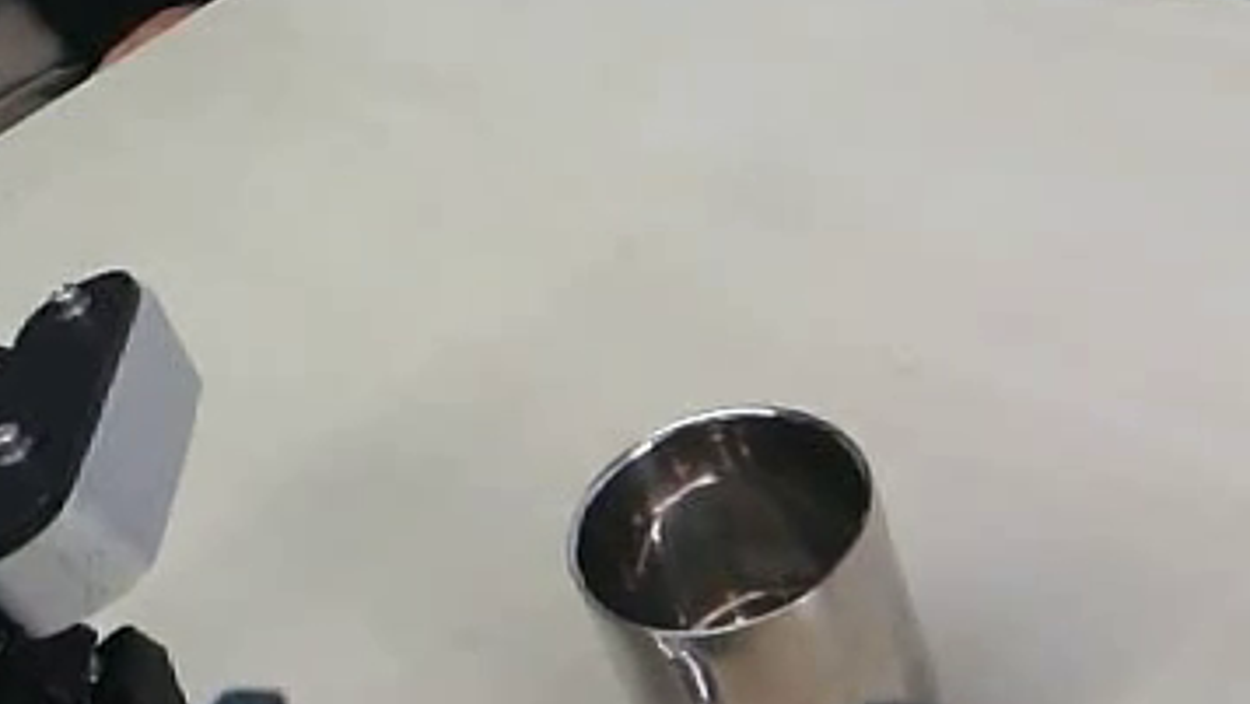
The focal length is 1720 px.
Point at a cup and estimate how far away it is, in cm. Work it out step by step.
Location: (733, 562)
Endpoints: (630, 689), (897, 566)
Size in pixels = √((897 − 630)² + (689 − 566)²) = 294 px
Actual size ≈ 6.1 cm
Depth = focal length × actual size / size in pixels = 1720 × 6.1 / 294 = 35.7 cm
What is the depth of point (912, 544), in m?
0.442
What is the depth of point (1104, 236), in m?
0.506
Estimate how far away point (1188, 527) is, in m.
0.417
